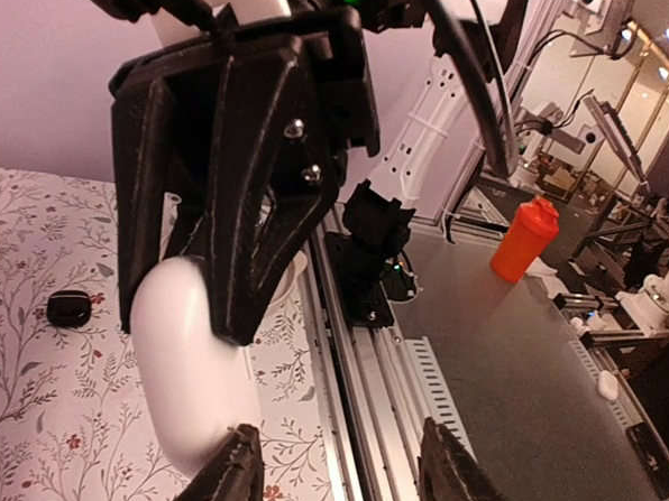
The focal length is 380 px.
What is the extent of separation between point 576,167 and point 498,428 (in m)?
4.926

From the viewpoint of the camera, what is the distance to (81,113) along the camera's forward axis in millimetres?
529

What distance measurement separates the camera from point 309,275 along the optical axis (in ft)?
1.795

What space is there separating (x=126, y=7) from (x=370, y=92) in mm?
88

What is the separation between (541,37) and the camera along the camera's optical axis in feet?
1.824

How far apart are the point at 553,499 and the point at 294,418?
0.330m

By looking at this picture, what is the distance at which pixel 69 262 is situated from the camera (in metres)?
0.409

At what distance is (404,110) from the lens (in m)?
0.638

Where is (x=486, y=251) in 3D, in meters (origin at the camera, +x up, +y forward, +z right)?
(-0.003, 0.787, 0.329)

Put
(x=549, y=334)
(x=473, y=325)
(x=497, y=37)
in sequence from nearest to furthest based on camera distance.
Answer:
(x=497, y=37) < (x=473, y=325) < (x=549, y=334)

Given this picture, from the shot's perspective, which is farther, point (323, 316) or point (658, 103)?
point (658, 103)

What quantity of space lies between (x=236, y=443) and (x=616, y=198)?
3764 millimetres

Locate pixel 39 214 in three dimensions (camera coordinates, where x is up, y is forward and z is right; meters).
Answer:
(0.052, 0.450, -0.436)

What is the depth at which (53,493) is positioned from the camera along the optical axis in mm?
212

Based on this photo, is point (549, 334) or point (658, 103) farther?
point (658, 103)

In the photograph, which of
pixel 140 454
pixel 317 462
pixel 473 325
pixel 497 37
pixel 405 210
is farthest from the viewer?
pixel 473 325

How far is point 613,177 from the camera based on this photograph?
389.9 centimetres

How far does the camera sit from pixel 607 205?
289.0 cm

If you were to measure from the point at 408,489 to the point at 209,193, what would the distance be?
356 mm

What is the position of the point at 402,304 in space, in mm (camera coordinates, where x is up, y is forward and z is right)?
(-79, 555, 100)

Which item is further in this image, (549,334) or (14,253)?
(549,334)

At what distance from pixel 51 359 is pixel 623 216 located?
13.151 ft

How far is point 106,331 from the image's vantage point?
1.182 ft
